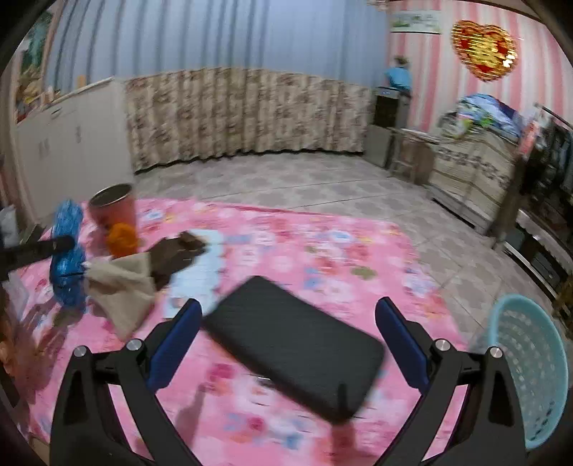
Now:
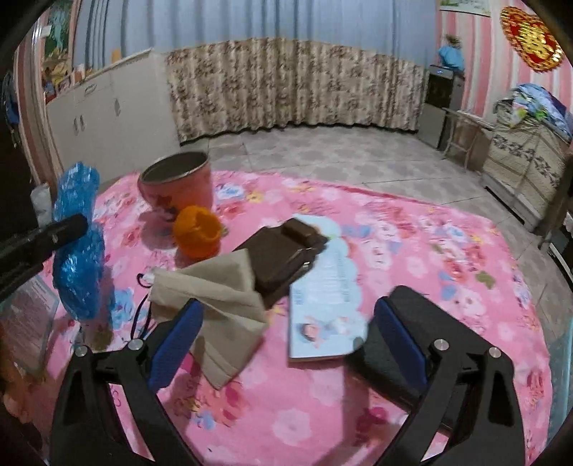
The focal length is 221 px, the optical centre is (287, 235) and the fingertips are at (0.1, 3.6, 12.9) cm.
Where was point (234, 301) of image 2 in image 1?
[136, 280]
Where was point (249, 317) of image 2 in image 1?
[145, 292]
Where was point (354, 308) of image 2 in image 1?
[209, 289]
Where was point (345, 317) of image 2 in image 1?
[204, 294]
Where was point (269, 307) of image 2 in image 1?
[159, 288]
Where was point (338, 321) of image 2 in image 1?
[199, 297]
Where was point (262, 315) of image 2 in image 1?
[152, 291]
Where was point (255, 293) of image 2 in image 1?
[150, 277]
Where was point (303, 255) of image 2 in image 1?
[181, 254]
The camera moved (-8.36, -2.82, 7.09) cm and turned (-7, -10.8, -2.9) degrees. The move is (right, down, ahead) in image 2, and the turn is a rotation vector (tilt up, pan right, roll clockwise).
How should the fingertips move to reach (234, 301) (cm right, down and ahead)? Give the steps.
Match in image 1: (136, 280)
Lens distortion: too large to triangulate
Estimated depth: about 13.2 cm
Right of the camera: about -3.4 cm
Down from the camera: about 4.1 cm
From the fingertips = (right, down, depth) - fingertips = (-3.4, 4.1, 13.2) - (0.1, 3.6, 12.9) = (-3.5, 0.5, 0.3) cm
Would the fingertips close on that exact spot? maybe
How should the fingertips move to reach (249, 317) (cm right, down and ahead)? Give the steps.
Match in image 1: (145, 292)
Lens distortion: too large to triangulate
Estimated depth: about 13.5 cm
Right of the camera: about -2.4 cm
Down from the camera: about 5.3 cm
From the fingertips = (right, down, depth) - fingertips = (-2.4, 5.3, 13.5) - (0.1, 3.6, 12.9) = (-2.5, 1.7, 0.6) cm
Would the fingertips close on that exact spot? maybe
